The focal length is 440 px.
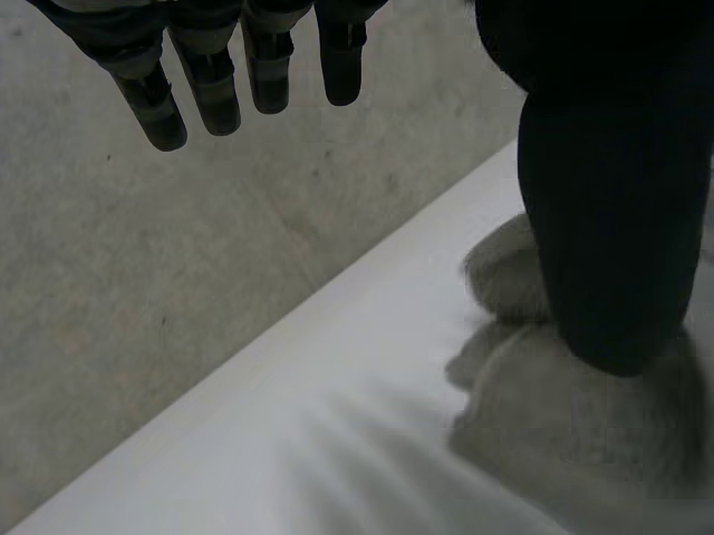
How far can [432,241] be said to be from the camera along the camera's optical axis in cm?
57.7

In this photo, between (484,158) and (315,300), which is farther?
(484,158)

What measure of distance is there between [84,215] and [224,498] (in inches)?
16.67

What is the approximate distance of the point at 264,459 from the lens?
1.121 feet

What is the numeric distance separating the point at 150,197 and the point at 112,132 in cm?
9.6

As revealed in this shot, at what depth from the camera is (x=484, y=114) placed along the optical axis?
0.838m

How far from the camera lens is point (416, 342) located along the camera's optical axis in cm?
36.5

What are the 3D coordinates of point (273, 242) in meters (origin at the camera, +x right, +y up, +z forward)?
(-0.128, 0.044, 0.668)

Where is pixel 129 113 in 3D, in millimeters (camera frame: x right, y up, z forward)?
(-306, 213, 584)

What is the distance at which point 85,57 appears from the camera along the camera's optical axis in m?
0.561

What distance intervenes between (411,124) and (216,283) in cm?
42.9

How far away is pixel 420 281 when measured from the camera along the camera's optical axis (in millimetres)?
481

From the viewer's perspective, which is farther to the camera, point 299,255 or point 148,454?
point 299,255

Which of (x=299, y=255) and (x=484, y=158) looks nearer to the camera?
(x=299, y=255)

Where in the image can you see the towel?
(581,447)

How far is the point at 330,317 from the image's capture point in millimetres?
547

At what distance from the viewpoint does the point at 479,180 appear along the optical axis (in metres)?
0.713

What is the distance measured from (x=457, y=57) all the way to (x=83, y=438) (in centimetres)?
85.8
